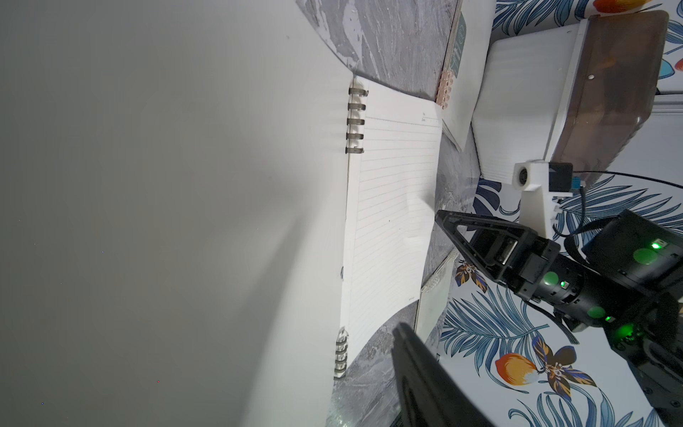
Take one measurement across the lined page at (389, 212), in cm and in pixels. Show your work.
True size ≈ 26.0 cm
Opposite edges: (380, 326), (399, 92)
Apparent size = sqrt((399 - 380)^2 + (326 - 92)^2) = 235 px
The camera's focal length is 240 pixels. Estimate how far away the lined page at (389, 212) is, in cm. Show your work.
Distance = focal length * true size / apparent size = 240 * 26.0 / 235 = 26.6 cm
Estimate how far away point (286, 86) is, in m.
0.132
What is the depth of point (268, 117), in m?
0.127
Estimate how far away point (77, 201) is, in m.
0.080
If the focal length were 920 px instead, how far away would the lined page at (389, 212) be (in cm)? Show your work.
Distance = focal length * true size / apparent size = 920 * 26.0 / 235 = 101.8 cm
